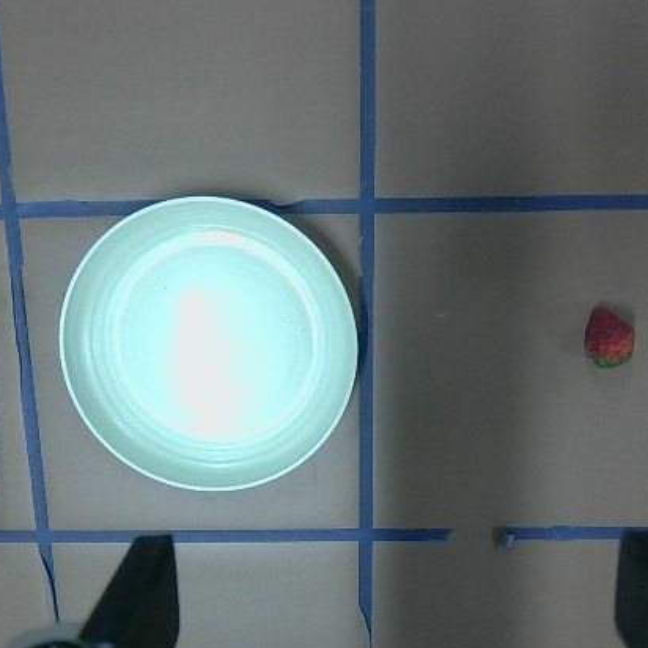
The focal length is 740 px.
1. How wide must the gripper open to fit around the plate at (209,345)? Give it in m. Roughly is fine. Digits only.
0.19
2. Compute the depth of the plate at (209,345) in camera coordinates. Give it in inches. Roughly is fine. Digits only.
20
